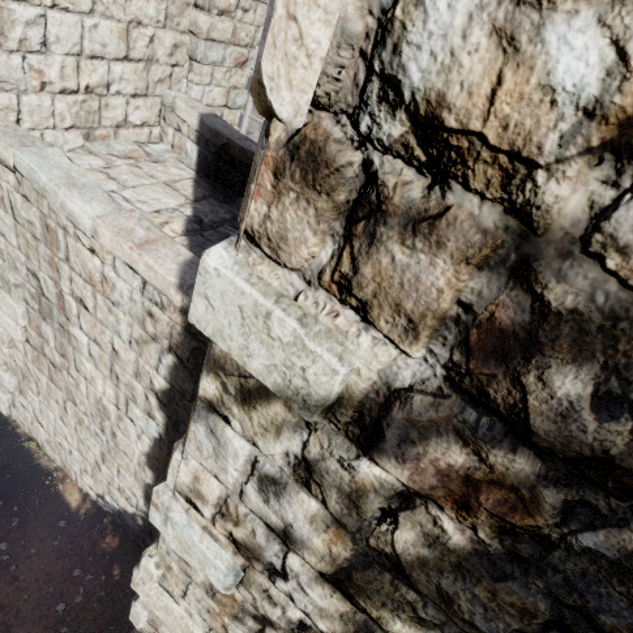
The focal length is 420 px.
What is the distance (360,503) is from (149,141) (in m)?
7.53

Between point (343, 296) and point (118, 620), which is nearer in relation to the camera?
point (343, 296)

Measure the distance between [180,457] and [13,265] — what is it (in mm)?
4606

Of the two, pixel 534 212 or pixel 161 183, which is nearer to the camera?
pixel 534 212

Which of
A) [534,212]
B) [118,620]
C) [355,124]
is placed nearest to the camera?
[534,212]

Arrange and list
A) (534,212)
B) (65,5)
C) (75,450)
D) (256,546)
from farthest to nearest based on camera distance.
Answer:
(75,450) → (65,5) → (256,546) → (534,212)

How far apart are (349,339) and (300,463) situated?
0.63 metres

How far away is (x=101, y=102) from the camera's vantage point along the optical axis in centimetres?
630

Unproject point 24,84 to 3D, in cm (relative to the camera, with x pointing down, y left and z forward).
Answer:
(-293, 371, 537)

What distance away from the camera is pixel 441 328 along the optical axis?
108 cm

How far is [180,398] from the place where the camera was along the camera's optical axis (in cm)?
431

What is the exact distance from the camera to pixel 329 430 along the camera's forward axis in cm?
143

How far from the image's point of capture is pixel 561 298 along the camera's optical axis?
909mm

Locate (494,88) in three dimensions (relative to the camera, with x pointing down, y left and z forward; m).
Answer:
(-0.43, -0.34, 0.84)

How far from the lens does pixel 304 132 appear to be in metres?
1.08

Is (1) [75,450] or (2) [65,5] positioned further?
(1) [75,450]

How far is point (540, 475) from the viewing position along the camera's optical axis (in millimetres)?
1080

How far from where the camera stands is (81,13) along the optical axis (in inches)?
214

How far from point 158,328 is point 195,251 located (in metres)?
1.62

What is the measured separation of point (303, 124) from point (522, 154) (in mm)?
515

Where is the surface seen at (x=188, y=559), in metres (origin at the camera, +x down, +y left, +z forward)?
(1.48, 0.78, 2.43)

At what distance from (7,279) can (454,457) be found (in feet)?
20.0

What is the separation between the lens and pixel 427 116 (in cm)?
92
